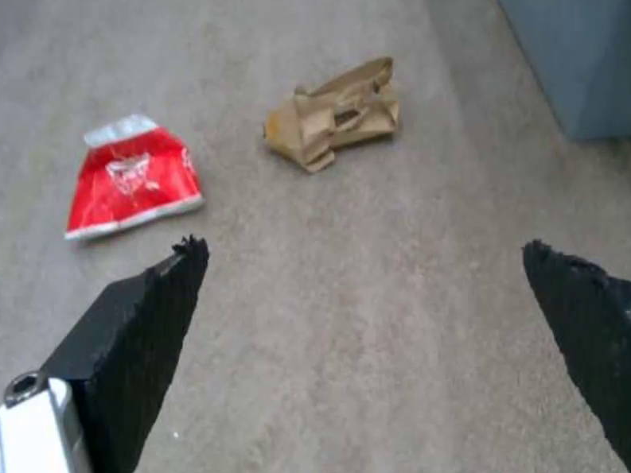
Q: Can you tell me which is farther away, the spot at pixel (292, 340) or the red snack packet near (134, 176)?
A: the red snack packet near (134, 176)
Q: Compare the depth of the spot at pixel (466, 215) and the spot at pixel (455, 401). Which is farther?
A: the spot at pixel (466, 215)
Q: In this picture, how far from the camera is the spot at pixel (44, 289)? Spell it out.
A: four hundred fifty-three millimetres
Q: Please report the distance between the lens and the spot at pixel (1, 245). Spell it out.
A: four hundred ninety-eight millimetres
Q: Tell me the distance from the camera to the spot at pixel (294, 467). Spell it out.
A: three hundred twenty-one millimetres
